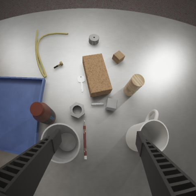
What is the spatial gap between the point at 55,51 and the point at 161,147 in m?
0.426

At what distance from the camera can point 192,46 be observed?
0.515 metres

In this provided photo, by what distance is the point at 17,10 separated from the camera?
166.7 centimetres

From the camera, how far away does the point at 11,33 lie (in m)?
0.432

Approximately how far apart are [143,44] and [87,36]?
21.3 centimetres

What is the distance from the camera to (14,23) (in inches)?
17.70

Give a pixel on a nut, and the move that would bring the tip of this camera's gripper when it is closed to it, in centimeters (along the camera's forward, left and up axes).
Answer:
(76, 105), offset (21.3, 5.9, 2.3)

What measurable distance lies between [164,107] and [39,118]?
1.208ft

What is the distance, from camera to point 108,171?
0.329 metres

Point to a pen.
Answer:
(84,141)

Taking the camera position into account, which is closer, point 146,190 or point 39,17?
point 146,190

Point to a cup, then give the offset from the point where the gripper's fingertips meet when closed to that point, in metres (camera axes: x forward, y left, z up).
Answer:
[66,143], offset (0.192, 0.085, -0.076)

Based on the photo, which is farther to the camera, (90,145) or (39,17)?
(39,17)

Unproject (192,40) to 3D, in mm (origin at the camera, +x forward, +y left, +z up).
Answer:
(530, -481, 301)

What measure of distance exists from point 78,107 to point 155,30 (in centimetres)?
47.0

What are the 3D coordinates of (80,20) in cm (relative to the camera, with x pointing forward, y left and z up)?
(47.5, 7.6, 30.6)

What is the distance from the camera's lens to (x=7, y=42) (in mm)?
418

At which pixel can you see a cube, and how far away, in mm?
[111,104], 358 mm

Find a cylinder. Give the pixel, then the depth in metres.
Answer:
(134, 84), 0.326 metres

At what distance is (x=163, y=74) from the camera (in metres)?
0.439

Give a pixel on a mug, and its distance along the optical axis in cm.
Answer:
(149, 131), 36.5 cm

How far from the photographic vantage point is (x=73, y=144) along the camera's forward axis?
34.0 cm
